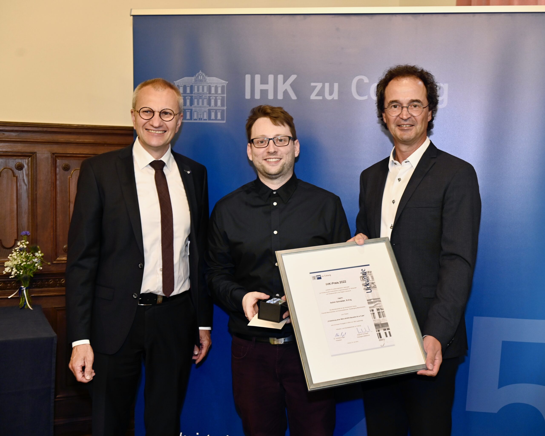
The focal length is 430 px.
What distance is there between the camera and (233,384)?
2.09 meters

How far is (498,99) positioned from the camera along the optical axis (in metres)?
2.45

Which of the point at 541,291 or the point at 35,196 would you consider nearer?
the point at 541,291

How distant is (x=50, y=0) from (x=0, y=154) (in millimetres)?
1216

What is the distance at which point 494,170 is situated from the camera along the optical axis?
2.48 m

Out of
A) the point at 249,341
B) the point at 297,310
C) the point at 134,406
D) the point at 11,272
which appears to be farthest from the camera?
the point at 11,272

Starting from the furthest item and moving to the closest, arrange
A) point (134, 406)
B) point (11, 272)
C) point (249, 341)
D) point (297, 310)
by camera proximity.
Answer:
point (11, 272)
point (134, 406)
point (249, 341)
point (297, 310)

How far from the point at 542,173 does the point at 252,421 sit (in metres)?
2.07

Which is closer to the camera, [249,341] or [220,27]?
[249,341]

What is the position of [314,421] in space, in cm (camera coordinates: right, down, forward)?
(19, 94, 197)

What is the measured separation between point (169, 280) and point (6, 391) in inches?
47.3

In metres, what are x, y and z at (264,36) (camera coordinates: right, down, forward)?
(-0.05, -1.07, 2.53)

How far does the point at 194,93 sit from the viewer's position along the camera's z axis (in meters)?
2.57

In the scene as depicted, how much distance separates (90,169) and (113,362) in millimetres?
902

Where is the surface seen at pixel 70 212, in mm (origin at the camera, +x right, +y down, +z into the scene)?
(-1531, -39, 3254)

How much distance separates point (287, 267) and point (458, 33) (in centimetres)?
175

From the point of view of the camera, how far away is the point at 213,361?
267 cm

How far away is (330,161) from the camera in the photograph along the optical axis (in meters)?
2.58

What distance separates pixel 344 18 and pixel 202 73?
2.92 feet

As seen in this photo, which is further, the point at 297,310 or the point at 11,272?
the point at 11,272

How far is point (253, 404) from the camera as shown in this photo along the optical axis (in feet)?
6.48

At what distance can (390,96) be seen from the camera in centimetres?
200

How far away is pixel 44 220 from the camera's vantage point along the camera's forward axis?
321 centimetres
